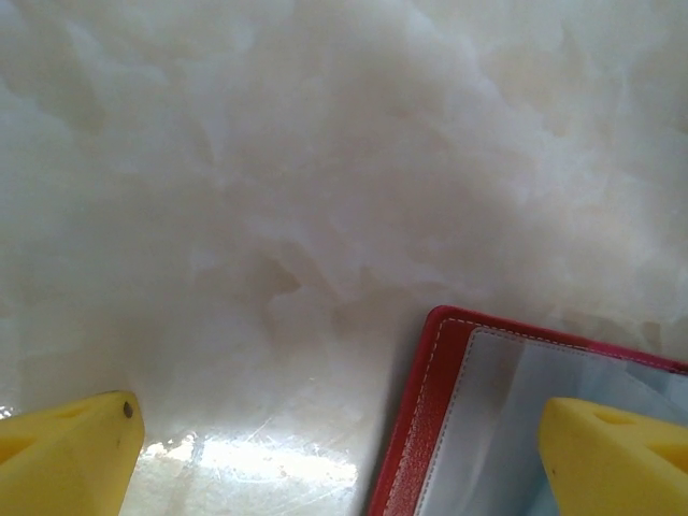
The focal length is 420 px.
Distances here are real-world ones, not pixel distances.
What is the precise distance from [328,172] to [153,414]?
7.1 centimetres

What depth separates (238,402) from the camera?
105 millimetres

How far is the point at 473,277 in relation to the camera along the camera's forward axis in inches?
4.76

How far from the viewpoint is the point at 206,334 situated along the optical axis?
0.330 feet

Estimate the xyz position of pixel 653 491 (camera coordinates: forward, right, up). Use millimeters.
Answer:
(62, 47, -34)

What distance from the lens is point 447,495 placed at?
0.124m

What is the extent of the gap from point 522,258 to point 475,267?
0.055 ft

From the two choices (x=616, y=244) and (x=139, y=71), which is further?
(x=616, y=244)

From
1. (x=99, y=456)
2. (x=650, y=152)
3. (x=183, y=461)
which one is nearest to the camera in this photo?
(x=99, y=456)

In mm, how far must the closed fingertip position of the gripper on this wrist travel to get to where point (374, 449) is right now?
32

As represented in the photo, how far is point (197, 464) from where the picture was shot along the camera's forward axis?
0.103 metres

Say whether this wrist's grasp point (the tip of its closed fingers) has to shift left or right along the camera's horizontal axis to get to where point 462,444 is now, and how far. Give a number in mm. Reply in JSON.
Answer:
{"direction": "right", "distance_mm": 36}

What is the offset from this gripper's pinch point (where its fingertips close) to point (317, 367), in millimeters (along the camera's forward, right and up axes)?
(16, -6, 7)

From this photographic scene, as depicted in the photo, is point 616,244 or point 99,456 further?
point 616,244

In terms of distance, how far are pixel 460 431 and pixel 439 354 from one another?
0.083 feet

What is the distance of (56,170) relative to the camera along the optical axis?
0.087 m

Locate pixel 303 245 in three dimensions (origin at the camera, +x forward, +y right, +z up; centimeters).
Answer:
(10.5, -0.8, 0.4)

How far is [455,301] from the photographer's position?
0.394ft

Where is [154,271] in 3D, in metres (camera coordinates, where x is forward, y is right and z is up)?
(0.095, -0.041, -0.002)

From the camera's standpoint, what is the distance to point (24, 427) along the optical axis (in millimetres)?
73

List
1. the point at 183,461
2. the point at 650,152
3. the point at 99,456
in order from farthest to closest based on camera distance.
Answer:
the point at 650,152
the point at 183,461
the point at 99,456

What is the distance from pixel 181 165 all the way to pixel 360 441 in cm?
8.5

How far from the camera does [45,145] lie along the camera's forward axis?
0.086m

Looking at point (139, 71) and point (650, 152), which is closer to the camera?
point (139, 71)

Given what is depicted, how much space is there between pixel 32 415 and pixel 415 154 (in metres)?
0.102

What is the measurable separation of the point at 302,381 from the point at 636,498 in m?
0.071

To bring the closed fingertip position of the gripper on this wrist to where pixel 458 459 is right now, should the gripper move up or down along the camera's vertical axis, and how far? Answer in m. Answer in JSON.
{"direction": "down", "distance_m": 0.024}
